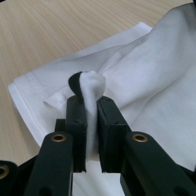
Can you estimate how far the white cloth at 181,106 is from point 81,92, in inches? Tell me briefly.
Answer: I get 4.6 inches.
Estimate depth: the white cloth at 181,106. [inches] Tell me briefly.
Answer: Maybe 7.1 inches.
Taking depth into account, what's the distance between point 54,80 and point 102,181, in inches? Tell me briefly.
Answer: Roughly 4.7 inches in a straight line.
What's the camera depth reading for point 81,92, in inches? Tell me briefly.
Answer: Approximately 4.0 inches.
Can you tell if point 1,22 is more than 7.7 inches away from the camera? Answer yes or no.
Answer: yes
